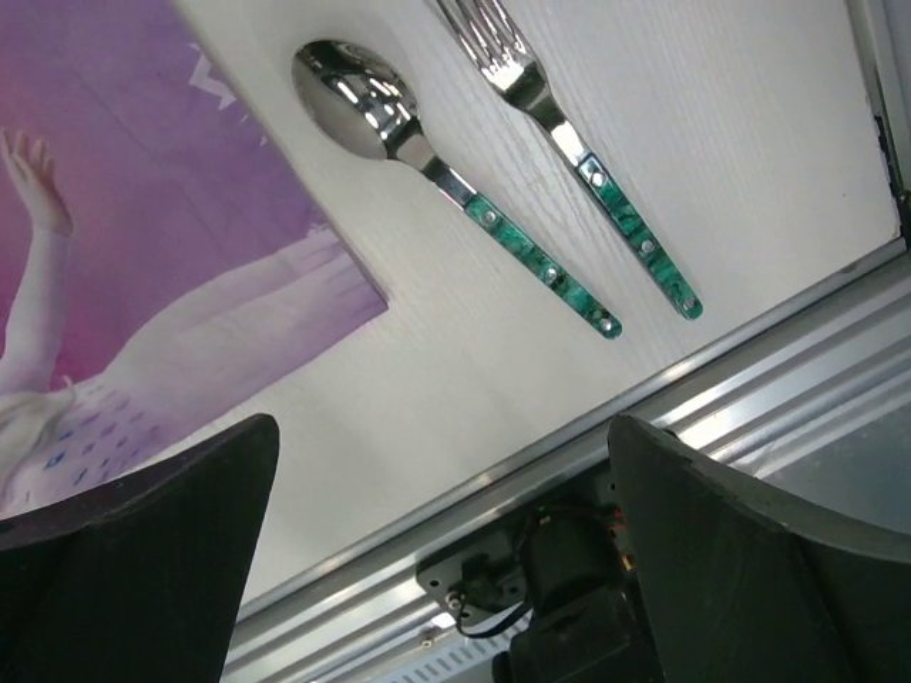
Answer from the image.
In image coordinates, the spoon at (352, 93) lies on the following side of the gripper: left.
In the image, the sideways direction toward the fork at (481, 24) for the gripper is right.
